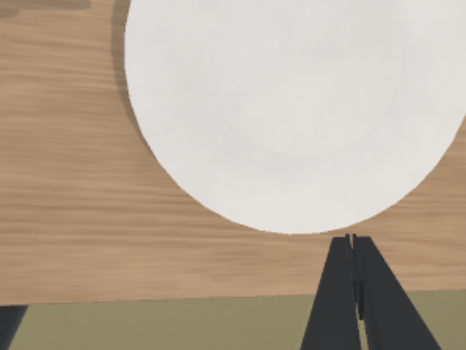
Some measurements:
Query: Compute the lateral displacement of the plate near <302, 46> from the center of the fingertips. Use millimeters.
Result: Estimate: 11 mm left.
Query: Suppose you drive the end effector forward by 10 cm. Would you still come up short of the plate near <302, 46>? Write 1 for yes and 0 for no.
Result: 1
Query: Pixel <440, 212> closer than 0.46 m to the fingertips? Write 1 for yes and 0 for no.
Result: 1
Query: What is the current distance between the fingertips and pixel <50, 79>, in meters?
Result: 0.241 m in a straight line.
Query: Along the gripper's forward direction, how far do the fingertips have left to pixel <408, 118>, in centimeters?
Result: Still 22.4 cm.
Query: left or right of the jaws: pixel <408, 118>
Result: Right, no doubt.
